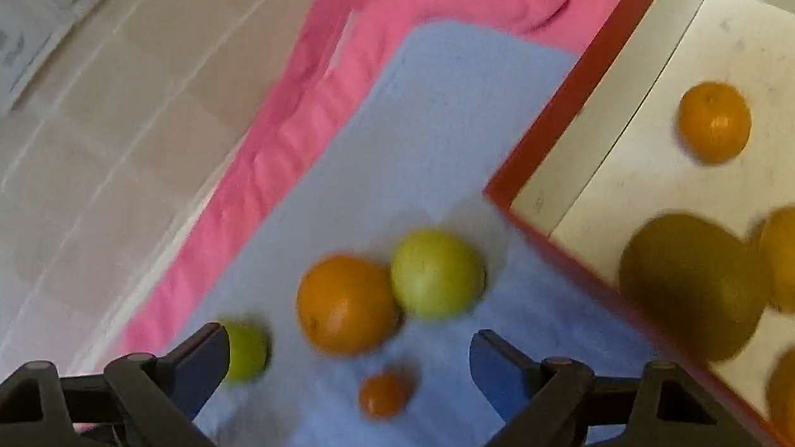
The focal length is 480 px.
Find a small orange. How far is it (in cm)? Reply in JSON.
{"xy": [386, 394], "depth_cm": 22.6}
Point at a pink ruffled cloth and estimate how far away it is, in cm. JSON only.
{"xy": [368, 4], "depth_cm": 36.6}
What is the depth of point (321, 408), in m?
0.256
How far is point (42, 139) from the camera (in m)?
0.310
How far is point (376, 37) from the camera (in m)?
0.358
